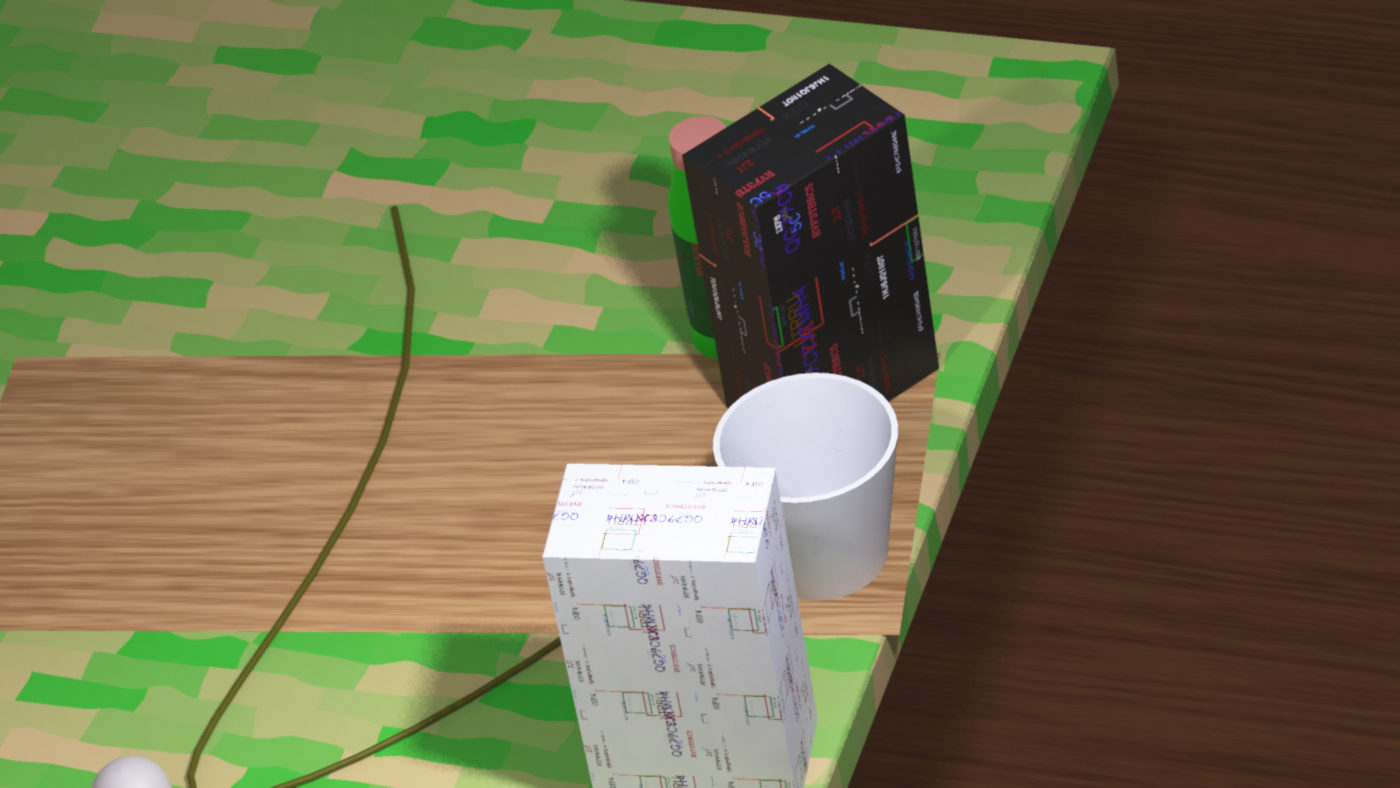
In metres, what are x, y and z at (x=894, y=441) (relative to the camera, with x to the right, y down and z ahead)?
(0.095, 0.023, 2.422)

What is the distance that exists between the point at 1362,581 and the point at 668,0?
2.738ft

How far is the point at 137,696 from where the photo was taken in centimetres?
248.0

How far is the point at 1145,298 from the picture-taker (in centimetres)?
352.2

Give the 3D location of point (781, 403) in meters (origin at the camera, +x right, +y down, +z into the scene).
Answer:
(0.040, 0.005, 2.470)

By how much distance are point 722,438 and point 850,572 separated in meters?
0.092

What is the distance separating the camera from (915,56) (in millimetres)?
2764

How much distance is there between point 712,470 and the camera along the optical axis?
2.296m

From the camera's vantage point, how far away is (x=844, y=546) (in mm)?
2434

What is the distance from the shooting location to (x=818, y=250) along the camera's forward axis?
246.8 centimetres

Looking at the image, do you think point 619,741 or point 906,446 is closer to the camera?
point 619,741

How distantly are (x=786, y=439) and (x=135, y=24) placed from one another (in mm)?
592

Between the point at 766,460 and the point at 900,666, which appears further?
the point at 900,666

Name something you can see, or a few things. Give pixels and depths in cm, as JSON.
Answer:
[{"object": "box", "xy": [813, 241], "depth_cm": 246.2}]

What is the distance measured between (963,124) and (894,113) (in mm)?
261

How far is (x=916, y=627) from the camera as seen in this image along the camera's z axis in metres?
3.316

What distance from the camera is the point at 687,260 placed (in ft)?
8.407
